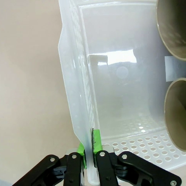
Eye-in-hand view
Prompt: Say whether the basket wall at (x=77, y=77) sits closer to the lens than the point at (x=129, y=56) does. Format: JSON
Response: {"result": true}

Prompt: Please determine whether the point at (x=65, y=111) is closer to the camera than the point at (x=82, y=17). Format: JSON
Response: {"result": false}

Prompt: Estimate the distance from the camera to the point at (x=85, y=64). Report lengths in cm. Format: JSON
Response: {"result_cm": 19.8}

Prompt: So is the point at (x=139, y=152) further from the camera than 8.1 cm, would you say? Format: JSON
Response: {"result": true}

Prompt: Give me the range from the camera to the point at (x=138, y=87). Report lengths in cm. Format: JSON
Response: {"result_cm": 19.8}

